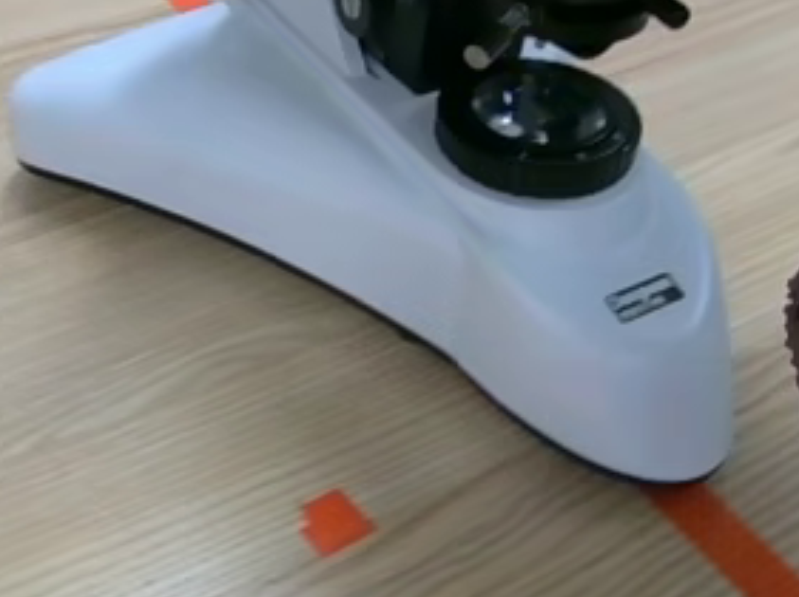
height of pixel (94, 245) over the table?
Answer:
0.000 m
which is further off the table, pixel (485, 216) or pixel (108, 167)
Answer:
pixel (485, 216)
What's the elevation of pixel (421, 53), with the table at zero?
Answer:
0.093 m
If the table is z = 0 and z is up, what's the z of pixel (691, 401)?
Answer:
0.035 m
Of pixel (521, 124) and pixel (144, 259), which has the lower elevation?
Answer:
pixel (144, 259)
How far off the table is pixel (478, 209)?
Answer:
0.069 m
